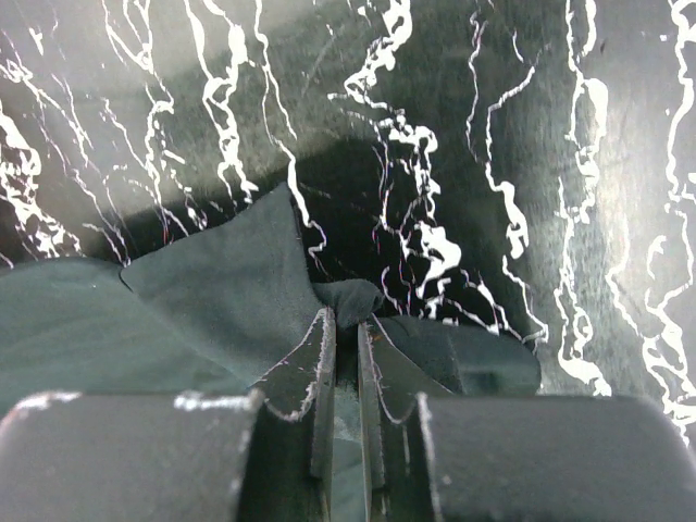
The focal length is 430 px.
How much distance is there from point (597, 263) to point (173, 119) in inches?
12.34

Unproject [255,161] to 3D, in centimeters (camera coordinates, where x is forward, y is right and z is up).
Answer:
(30.8, -7.0, 7.5)

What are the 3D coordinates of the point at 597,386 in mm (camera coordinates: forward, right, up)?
(319, 185, -91)

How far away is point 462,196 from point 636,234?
0.366ft

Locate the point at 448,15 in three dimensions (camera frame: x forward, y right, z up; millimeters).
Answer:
(243, 55, 144)

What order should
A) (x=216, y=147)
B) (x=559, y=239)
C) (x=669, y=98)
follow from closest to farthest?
(x=669, y=98) < (x=559, y=239) < (x=216, y=147)

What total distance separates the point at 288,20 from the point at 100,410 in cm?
28.4

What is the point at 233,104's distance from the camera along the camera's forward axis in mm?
295

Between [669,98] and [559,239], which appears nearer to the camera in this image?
[669,98]

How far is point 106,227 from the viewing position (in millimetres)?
364

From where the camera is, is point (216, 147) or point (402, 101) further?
point (216, 147)

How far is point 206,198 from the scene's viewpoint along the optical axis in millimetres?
330

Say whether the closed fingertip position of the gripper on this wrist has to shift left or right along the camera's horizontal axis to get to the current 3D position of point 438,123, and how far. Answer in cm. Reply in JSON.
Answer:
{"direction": "right", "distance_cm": 5.6}

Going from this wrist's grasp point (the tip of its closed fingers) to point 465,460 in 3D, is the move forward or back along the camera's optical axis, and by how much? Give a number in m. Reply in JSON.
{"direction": "back", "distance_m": 0.117}

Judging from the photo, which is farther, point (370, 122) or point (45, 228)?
point (45, 228)

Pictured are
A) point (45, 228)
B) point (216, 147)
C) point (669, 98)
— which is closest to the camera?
point (669, 98)

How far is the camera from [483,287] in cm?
30.7

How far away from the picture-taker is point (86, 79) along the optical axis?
0.312 m

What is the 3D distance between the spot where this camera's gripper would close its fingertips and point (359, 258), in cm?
17.3

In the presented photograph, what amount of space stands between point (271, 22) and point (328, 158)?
0.091 metres

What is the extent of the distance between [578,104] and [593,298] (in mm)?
130

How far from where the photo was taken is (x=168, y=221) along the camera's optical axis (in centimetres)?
34.6

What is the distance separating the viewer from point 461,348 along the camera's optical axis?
31.2cm

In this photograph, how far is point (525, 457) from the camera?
32mm

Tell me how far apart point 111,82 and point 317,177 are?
0.167m

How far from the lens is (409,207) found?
29.6 cm

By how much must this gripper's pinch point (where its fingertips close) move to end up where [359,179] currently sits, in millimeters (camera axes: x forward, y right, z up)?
(147, 7, 79)
